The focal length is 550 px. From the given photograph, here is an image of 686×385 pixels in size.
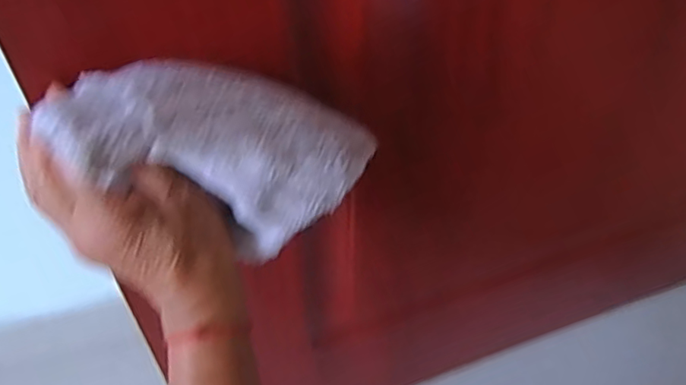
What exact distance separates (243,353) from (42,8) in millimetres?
204

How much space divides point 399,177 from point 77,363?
2.420 feet

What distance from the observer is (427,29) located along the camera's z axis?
363 mm

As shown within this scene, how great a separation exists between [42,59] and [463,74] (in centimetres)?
26.9

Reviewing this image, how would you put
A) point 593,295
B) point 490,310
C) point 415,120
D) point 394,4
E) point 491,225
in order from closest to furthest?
point 394,4 → point 415,120 → point 491,225 → point 490,310 → point 593,295

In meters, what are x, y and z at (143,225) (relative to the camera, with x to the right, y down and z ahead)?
(-0.097, 0.016, 0.266)

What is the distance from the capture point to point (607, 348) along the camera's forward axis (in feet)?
2.61

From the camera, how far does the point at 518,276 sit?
65.8 cm

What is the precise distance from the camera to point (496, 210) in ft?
1.83

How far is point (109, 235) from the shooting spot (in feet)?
0.86

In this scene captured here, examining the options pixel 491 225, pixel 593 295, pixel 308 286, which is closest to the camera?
pixel 308 286

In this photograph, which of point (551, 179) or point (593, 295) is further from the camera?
point (593, 295)

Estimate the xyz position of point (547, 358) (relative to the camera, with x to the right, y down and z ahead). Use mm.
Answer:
(289, 234, 779)

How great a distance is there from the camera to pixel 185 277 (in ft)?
0.92

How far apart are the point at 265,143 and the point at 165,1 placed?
97mm

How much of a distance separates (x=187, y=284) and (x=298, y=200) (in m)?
0.07

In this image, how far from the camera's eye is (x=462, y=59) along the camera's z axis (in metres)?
0.39

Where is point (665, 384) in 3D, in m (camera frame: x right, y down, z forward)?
(0.453, 0.270, 0.776)

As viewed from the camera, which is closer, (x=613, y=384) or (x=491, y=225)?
(x=491, y=225)

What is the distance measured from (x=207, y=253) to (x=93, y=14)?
13.2cm

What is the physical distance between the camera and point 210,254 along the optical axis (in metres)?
0.29

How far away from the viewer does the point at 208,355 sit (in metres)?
0.29

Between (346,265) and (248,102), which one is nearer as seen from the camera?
(248,102)
